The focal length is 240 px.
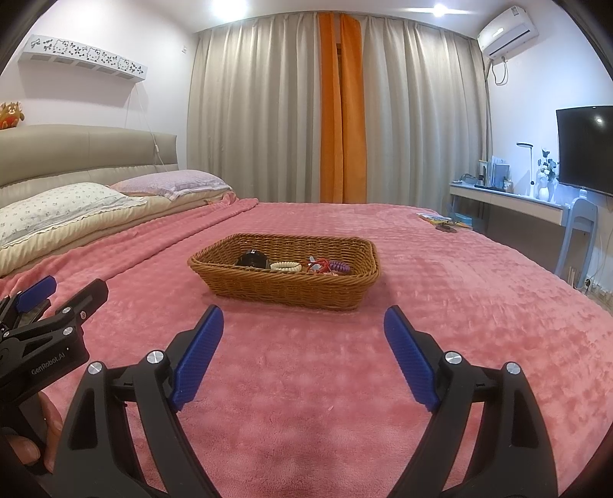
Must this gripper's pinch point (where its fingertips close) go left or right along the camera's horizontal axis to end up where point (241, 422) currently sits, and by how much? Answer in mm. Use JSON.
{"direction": "left", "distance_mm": 52}

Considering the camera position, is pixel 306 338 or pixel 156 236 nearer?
pixel 306 338

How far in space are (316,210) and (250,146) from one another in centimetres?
125.3

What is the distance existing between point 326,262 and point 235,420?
0.29 metres

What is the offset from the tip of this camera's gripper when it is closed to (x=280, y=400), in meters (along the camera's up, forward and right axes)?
(-0.095, 0.046, -0.023)

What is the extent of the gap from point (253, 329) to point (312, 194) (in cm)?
192.7

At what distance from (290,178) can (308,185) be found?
18.0 centimetres

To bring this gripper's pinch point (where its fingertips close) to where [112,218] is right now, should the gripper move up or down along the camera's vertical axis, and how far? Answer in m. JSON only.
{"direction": "up", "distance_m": 0.136}

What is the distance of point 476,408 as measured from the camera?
13.2cm

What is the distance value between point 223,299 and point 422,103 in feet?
7.84

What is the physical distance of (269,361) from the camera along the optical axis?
0.22 meters

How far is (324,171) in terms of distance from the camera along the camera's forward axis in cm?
204.5

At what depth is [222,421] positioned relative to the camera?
146mm

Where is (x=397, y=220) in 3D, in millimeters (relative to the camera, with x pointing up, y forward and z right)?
(127, 979, 402)

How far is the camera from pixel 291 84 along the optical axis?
183.0cm

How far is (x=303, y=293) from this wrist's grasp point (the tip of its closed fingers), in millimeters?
185

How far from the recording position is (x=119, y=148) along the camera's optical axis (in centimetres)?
104.2

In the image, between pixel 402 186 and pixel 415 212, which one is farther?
pixel 402 186

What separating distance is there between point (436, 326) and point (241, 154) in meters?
2.22

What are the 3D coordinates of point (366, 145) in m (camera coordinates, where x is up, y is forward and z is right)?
(0.950, 1.971, 0.555)

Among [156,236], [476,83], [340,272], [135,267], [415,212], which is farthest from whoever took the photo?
[476,83]

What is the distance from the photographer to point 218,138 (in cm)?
205.3

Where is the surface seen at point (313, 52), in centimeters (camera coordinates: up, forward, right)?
(188.1, 167.6, 8.1)

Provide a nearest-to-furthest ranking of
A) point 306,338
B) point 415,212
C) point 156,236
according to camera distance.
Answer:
point 306,338 → point 156,236 → point 415,212

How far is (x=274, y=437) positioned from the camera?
0.14 m

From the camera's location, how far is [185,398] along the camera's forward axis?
0.06m

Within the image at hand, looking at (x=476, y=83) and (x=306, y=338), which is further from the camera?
(x=476, y=83)
